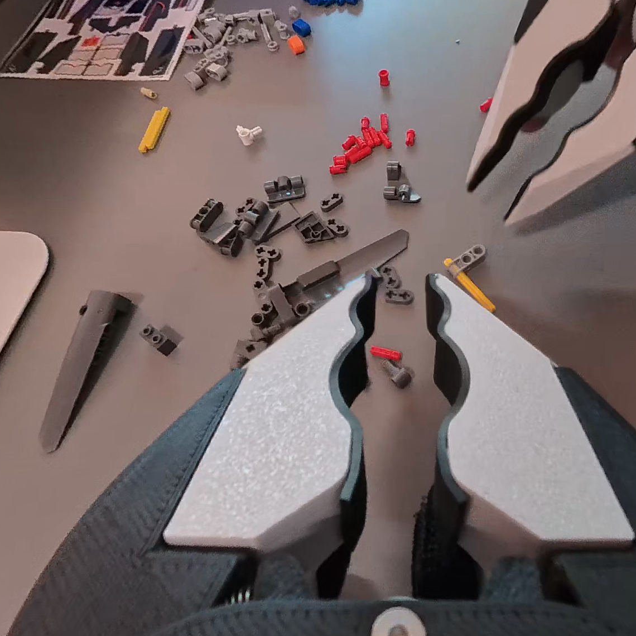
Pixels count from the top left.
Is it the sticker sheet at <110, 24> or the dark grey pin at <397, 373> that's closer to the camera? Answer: the dark grey pin
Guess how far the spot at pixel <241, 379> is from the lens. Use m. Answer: 0.096 metres
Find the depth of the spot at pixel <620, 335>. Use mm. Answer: 200 millimetres
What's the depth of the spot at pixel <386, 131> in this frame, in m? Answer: 0.300 metres
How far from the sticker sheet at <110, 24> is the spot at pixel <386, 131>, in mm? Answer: 290 millimetres
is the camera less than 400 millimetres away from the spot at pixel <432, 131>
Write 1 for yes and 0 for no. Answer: 1
